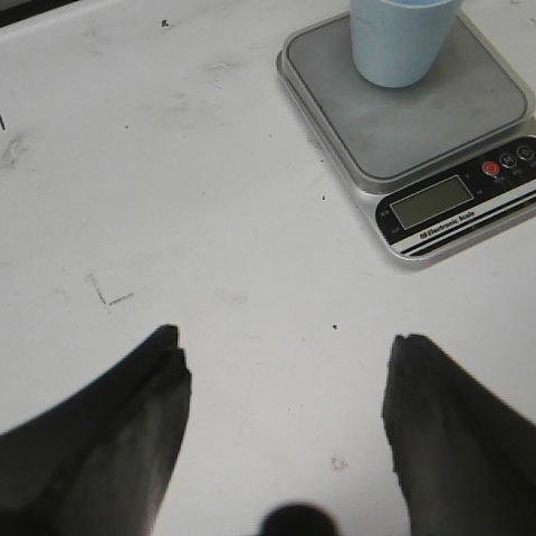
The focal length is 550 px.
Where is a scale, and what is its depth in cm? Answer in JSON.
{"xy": [443, 159], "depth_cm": 37.1}
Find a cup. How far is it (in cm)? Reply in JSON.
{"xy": [399, 36], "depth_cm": 33.6}
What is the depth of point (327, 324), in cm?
35.7
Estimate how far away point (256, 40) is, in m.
0.46
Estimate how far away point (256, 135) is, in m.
0.42
